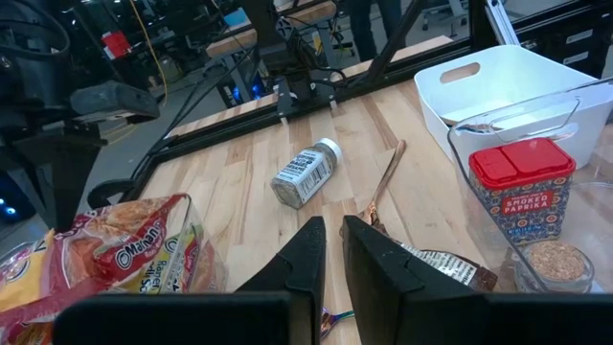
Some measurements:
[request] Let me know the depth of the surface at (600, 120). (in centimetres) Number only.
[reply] 28.4
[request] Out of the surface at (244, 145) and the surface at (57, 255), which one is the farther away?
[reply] surface at (244, 145)
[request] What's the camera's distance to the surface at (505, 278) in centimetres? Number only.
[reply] 26.4
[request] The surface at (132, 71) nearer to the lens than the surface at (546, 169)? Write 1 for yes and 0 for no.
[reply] 0
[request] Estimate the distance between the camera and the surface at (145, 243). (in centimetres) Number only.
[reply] 26.8
